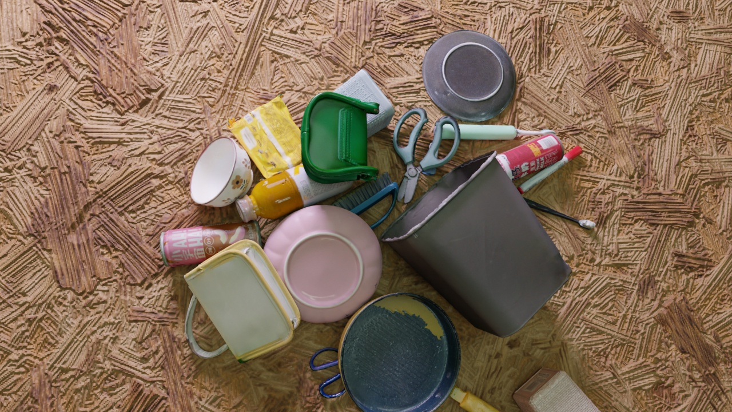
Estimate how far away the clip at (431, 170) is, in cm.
91.4
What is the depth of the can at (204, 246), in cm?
82.1
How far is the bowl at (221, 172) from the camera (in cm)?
83.0
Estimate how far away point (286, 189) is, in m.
0.800
